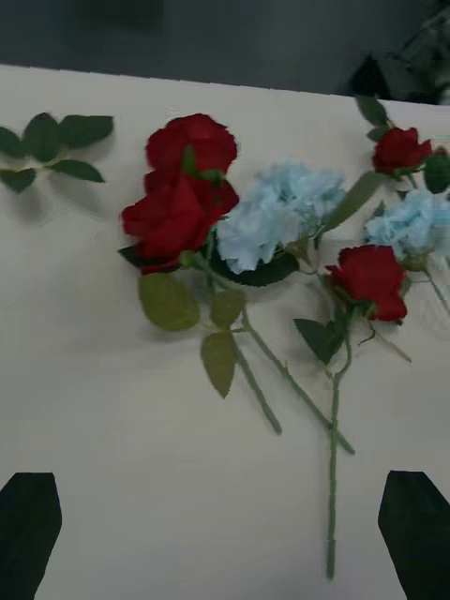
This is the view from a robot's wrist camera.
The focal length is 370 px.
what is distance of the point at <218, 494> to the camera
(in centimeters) 29.2 centimeters
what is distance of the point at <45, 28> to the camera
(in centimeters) 140.3 centimeters
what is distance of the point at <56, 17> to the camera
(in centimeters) 144.9 centimeters
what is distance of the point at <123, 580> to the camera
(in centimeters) 24.4 centimeters
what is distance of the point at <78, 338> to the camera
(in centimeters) 28.9 centimeters
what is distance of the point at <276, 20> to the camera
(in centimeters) 218.9 centimeters
